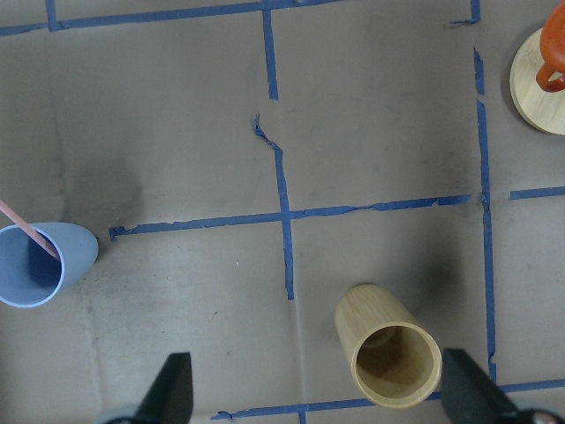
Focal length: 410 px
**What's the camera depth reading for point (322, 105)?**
46.8 centimeters.

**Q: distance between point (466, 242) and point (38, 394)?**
55.2 centimeters.

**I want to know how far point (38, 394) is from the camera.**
49.9 centimeters.

